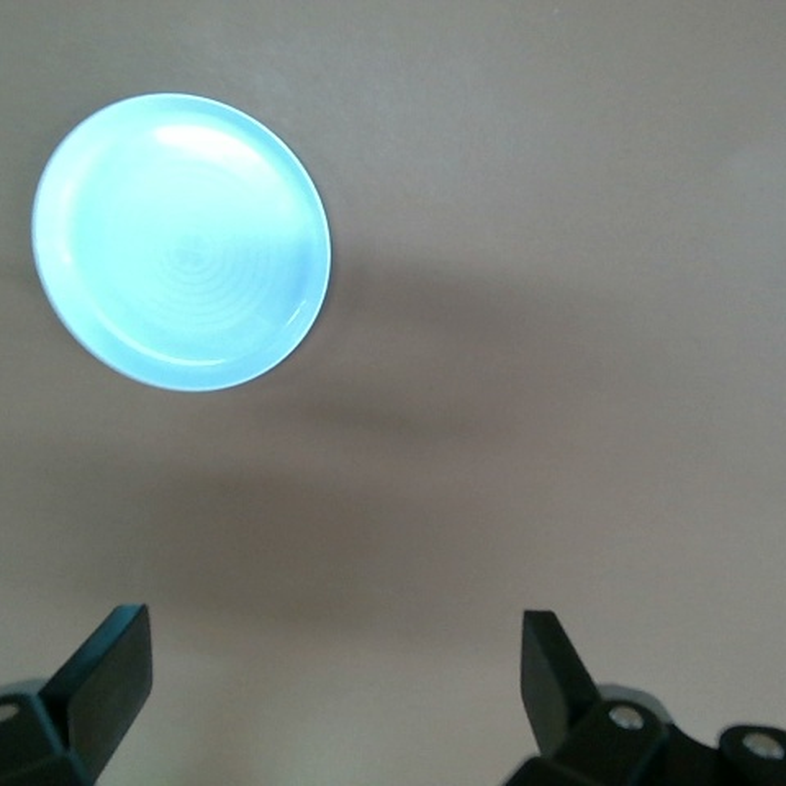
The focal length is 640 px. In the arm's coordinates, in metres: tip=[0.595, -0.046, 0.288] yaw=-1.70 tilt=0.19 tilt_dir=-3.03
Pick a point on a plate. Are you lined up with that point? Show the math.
Plate: at (180, 230)
Spot straight below the gripper: (343, 358)
Error right in the picture ~ -0.102 m
Error up in the picture ~ 0.089 m
Picture right, in the arm's axes = (cos(yaw), sin(yaw)) = (cos(-1.70), sin(-1.70)) = (-0.129, -0.992)
Picture up, in the arm's axes = (-sin(yaw), cos(yaw)) = (0.992, -0.129)
Move = error right * picture right + error up * picture up = -0.102 * (-0.129, -0.992) + 0.089 * (0.992, -0.129) = (0.101, 0.090) m
New position = tip + move = (0.595, -0.046) + (0.101, 0.090) = (0.696, 0.044) m
Length of the move = sqrt(0.101**2 + 0.090**2) = 0.135 m
Lined up (within 0.02 m)? 0.135 >= 0.02, so no
